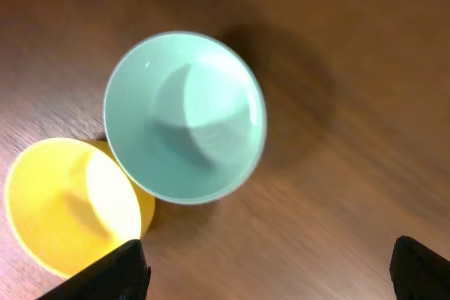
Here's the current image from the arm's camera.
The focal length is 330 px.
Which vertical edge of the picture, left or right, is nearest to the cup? left
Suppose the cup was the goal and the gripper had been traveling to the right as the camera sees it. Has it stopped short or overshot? overshot
